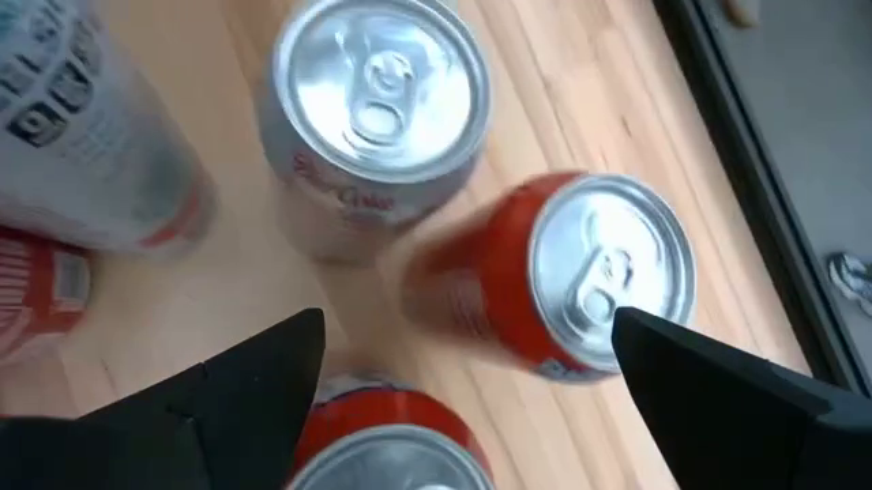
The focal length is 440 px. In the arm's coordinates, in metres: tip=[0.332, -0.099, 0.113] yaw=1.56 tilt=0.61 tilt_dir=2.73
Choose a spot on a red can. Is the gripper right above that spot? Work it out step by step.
Red can: pixel (44, 266)
Going straight down, the gripper lands at: (389, 327)
Error right in the image ≈ -0.125 m
Error up in the image ≈ 0.018 m
Image right, in the arm's axes = (cos(yaw), sin(yaw)) = (cos(1.56), sin(1.56)) = (0.011, 1.000)
Image up, in the arm's axes = (-sin(yaw), cos(yaw)) = (-1.000, 0.011)
Move = error right × image right + error up × image up = -0.125 × (0.011, 1.000) + 0.018 × (-1.000, 0.011) = (-0.019, -0.125) m
Target = tip + move = (0.332, -0.099) + (-0.019, -0.125) = (0.313, -0.224) m
Distance to move = √((-0.019)² + (-0.125)²) = 0.126 m
Lined up (within 0.02 m)? 0.126 ≥ 0.02, so no
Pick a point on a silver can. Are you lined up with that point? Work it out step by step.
Silver can: pixel (106, 189)
Going straight down, the gripper lands at: (389, 327)
Error right in the image ≈ -0.091 m
Error up in the image ≈ 0.032 m
Image right, in the arm's axes = (cos(yaw), sin(yaw)) = (cos(1.56), sin(1.56)) = (0.011, 1.000)
Image up, in the arm's axes = (-sin(yaw), cos(yaw)) = (-1.000, 0.011)
Move = error right × image right + error up × image up = -0.091 × (0.011, 1.000) + 0.032 × (-1.000, 0.011) = (-0.033, -0.091) m
Target = tip + move = (0.332, -0.099) + (-0.033, -0.091) = (0.299, -0.190) m
Distance to move = √((-0.033)² + (-0.091)²) = 0.097 m
Lined up (within 0.02 m)? 0.097 ≥ 0.02, so no
